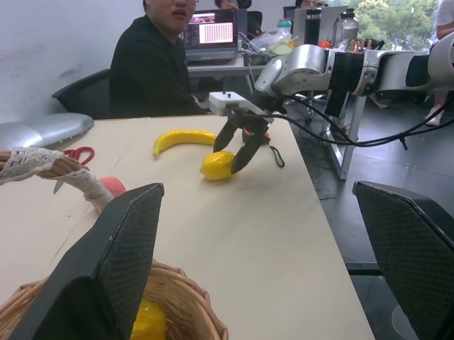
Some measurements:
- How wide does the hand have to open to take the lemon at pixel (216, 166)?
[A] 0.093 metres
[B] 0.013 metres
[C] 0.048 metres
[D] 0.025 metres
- C
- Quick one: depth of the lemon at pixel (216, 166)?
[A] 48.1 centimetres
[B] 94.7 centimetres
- A
